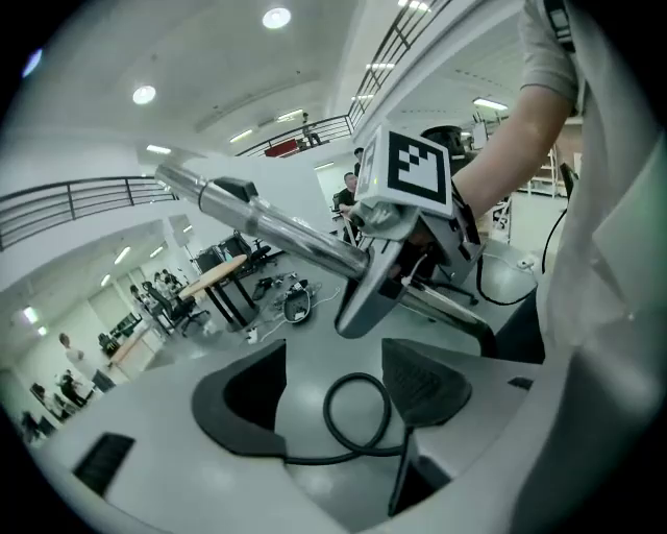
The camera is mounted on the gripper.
> is pixel (195, 338) nearer to camera compared to pixel (217, 314)
Write 1 for yes and 0 for no.
1
> Can you tell me whether pixel (206, 260) or pixel (281, 286) is closer to the camera?
pixel (281, 286)
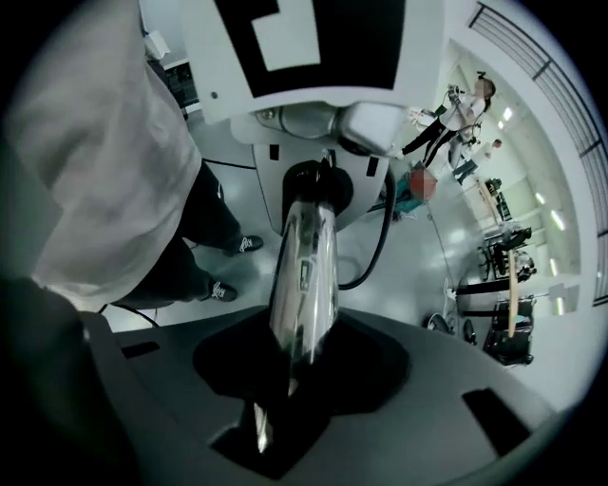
> Can you tell me whether pixel (381, 261) or pixel (194, 304) is closer to the camera?
pixel (194, 304)
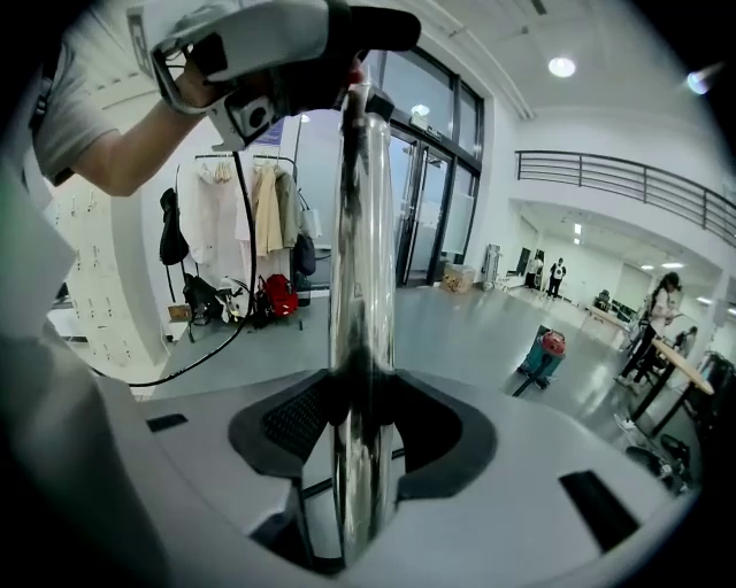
> Can you tell me whether pixel (259, 222) or pixel (446, 156) is closer to the camera?
pixel (259, 222)
